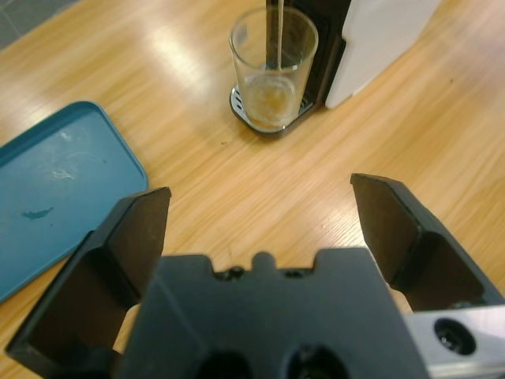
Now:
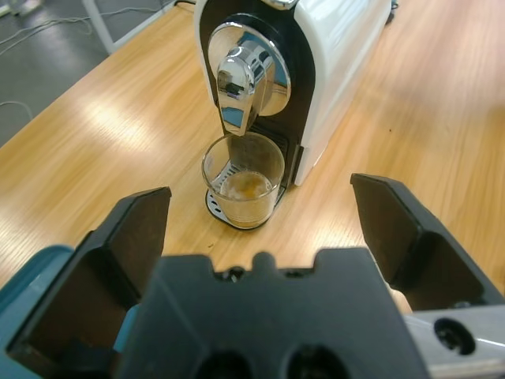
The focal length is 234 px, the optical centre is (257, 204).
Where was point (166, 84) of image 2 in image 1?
out of view
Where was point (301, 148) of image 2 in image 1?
[343, 44]
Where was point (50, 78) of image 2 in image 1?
out of view
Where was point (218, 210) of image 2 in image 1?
[239, 107]
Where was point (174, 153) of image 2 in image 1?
[214, 48]
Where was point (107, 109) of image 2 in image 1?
out of view
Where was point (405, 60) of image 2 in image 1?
[492, 17]
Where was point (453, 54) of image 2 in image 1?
out of view
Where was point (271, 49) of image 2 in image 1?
out of view
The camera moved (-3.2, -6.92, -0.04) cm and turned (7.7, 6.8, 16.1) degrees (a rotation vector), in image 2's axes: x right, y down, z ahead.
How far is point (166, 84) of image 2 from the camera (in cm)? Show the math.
In image 1: out of view, so can't triangulate
Estimated depth ≈ 39.4 cm
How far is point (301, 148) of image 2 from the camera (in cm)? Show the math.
In image 1: (343, 44)
Lens distortion: small
Corrected for the turn = (343, 44) rotated by (-7.7, -6.8, -16.1) degrees = (269, 78)
Disparity in y = 78 - 148 = -70 px
Pixels from centre = 78 - 204 = -126 px
Depth = (focal length * move down - pixels from centre * move ahead) / disparity = (234 * (-6.92) - (-126) * (-0.04)) / (-70) = (-1619.28 - 5.04) / (-70) = -1624.32 / (-70) = 23.2 cm
